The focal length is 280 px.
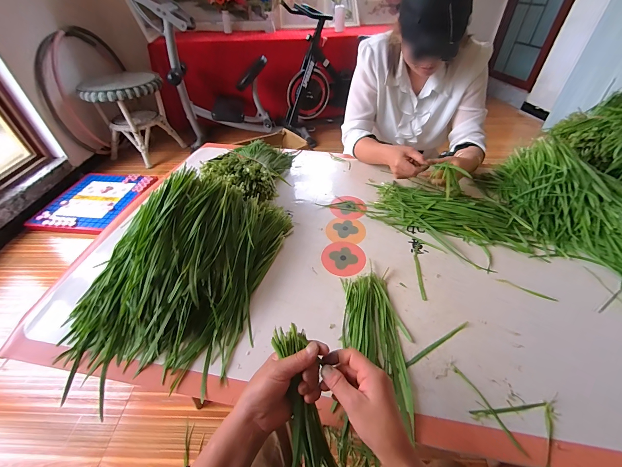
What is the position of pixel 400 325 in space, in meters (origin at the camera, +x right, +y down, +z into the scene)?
(0.157, 0.160, 0.488)

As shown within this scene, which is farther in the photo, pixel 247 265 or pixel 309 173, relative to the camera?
pixel 309 173

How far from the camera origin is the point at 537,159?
73.3 centimetres

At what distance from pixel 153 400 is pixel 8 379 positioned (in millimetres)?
600

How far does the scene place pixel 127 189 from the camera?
193.2cm

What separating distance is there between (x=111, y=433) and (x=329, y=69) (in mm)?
2767

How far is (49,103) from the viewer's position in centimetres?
184.8

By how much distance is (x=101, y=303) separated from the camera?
494mm

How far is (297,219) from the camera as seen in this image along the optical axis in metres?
0.699

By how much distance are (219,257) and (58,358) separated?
29.6 centimetres

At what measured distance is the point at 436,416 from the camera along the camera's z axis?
39.1cm

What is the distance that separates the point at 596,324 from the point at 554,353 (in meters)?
0.099

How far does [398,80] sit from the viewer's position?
2.774ft

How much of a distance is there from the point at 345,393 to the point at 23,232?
2155 mm

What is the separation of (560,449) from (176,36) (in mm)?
2698

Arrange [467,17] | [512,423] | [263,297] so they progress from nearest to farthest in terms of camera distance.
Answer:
1. [512,423]
2. [263,297]
3. [467,17]

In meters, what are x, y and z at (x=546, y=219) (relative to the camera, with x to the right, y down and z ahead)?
(0.546, -0.032, 0.647)

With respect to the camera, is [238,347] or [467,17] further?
[467,17]

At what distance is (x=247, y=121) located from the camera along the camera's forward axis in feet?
7.654

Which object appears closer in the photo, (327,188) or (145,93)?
(327,188)

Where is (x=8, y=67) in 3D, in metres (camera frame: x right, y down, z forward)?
(-1.779, -0.976, 1.640)

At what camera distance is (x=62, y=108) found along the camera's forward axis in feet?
6.181

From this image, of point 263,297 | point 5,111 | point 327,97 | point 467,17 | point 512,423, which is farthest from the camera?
point 327,97
